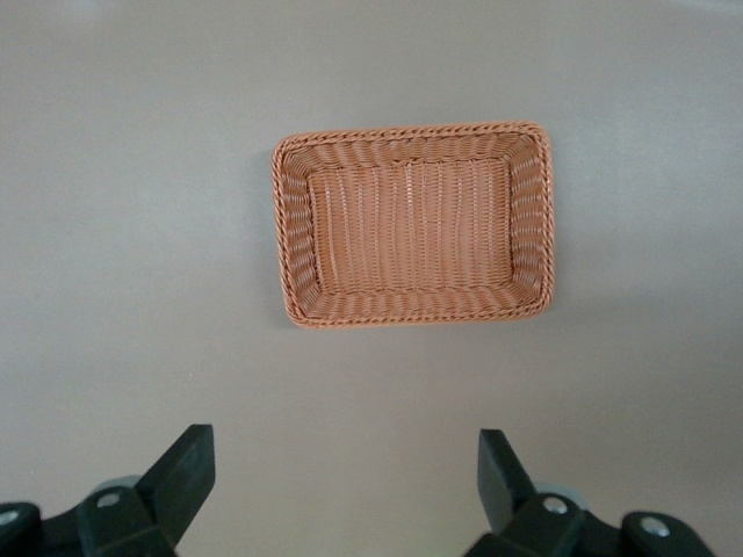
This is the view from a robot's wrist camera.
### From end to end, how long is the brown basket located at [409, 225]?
About 341 mm.

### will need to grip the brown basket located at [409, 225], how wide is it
About 243 mm.

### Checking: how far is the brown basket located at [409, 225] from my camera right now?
About 619 mm.

